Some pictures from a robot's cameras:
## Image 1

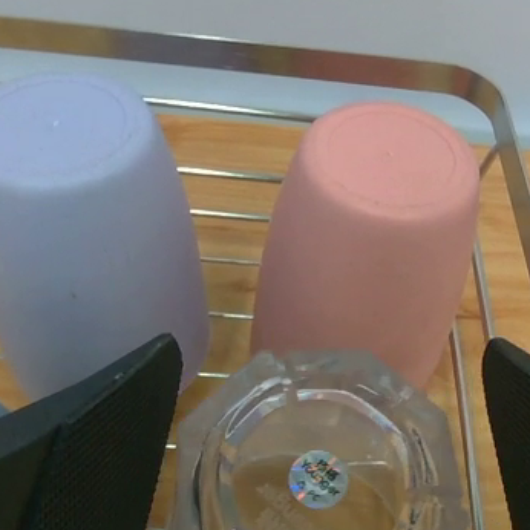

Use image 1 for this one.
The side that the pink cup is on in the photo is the right.
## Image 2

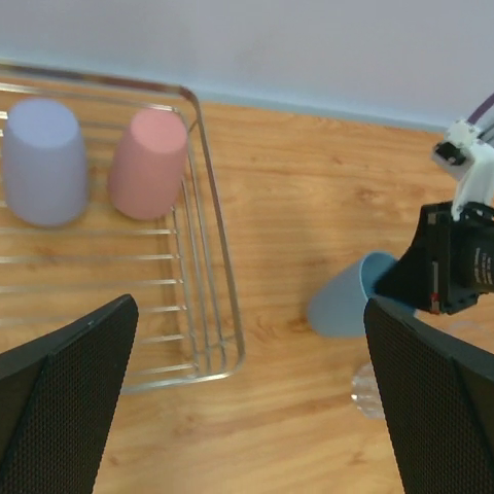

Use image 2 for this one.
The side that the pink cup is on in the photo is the left.
